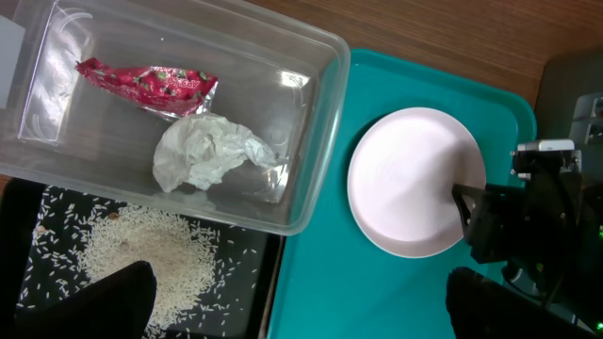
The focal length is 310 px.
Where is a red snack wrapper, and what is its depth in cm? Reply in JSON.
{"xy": [171, 90], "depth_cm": 32.6}
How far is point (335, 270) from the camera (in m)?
0.386
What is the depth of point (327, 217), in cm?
38.2
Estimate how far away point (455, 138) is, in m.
0.396
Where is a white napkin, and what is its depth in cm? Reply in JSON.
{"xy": [205, 146], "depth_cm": 32.4}
